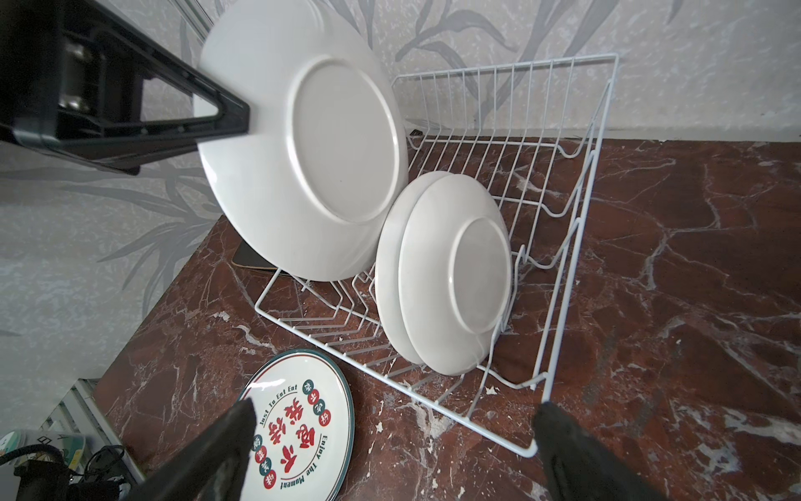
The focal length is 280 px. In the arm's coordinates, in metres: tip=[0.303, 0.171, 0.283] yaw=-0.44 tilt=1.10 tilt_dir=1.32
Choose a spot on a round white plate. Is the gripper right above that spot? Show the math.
Round white plate: at (454, 263)
Going straight down, the gripper lands at: (476, 443)
Gap right in the picture ≈ 0.020 m (measured in the arm's xy plane; from this camera angle, the point appears left of the landing spot)
Gap up in the picture ≈ 0.124 m
Picture right, in the arm's axes = (cos(yaw), sin(yaw)) = (cos(-0.44), sin(-0.44)) = (0.905, -0.426)
Picture up, in the arm's axes = (-sin(yaw), cos(yaw)) = (0.426, 0.905)
Move = gap right × picture right + gap up × picture up = 0.020 × (0.905, -0.426) + 0.124 × (0.426, 0.905) = (0.071, 0.104) m
Goal = tip + move = (0.303, 0.171) + (0.071, 0.104) = (0.374, 0.275) m
Length of the move = √(0.071² + 0.104²) = 0.126 m
Lined up (within 0.02 m)? 0.126 ≥ 0.02, so no
